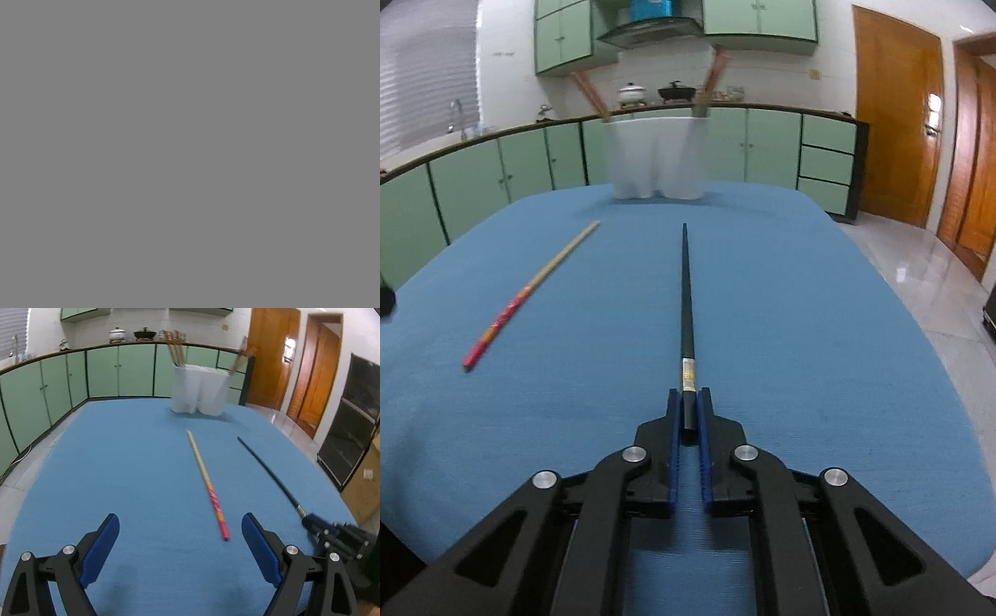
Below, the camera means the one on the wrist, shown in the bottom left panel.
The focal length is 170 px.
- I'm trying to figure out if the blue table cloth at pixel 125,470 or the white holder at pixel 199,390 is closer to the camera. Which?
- the blue table cloth
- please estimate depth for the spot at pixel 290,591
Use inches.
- around 1.7 inches
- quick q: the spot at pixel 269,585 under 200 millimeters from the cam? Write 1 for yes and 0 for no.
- 1
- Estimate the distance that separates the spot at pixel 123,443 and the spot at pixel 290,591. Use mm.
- around 308 millimeters
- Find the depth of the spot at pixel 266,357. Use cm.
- around 213.2 centimeters
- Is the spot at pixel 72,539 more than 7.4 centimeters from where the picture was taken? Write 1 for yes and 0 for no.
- 1
